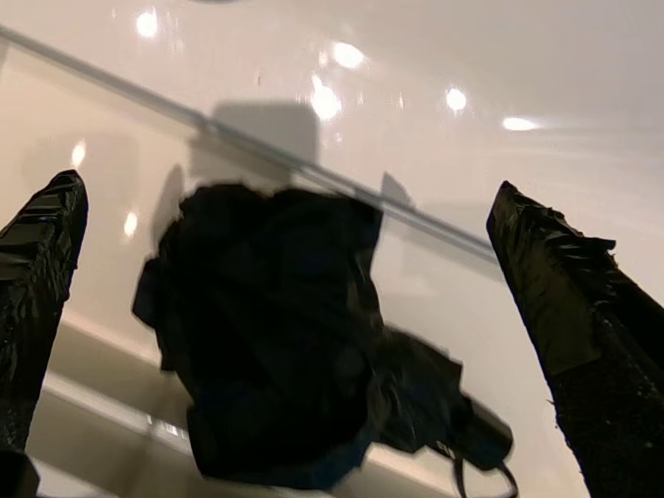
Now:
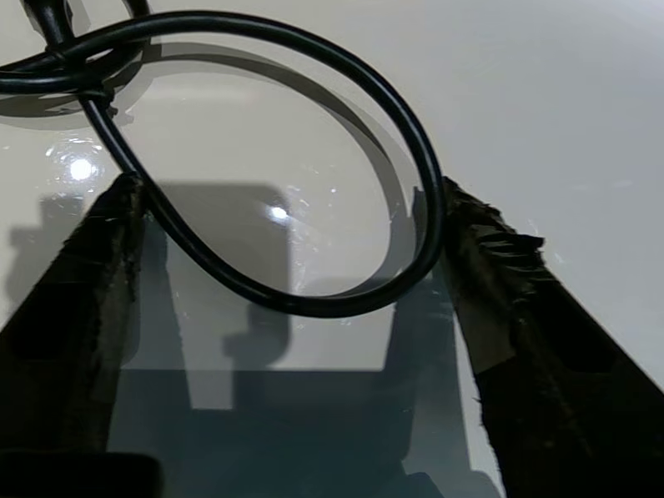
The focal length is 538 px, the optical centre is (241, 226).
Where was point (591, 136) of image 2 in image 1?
out of view
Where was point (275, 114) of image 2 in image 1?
out of view
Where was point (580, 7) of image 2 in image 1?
out of view
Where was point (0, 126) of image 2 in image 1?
out of view
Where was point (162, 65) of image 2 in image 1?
out of view
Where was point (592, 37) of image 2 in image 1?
out of view
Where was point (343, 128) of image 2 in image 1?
out of view
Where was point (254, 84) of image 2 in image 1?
out of view
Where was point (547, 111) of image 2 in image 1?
out of view
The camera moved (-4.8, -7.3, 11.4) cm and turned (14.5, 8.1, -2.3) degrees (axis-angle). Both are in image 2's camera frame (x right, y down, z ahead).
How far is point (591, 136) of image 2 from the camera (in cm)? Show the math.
In image 1: out of view, so can't triangulate
Depth ~ 14.4 cm
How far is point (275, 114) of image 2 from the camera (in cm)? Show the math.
In image 1: out of view, so can't triangulate
Depth ~ 13.2 cm
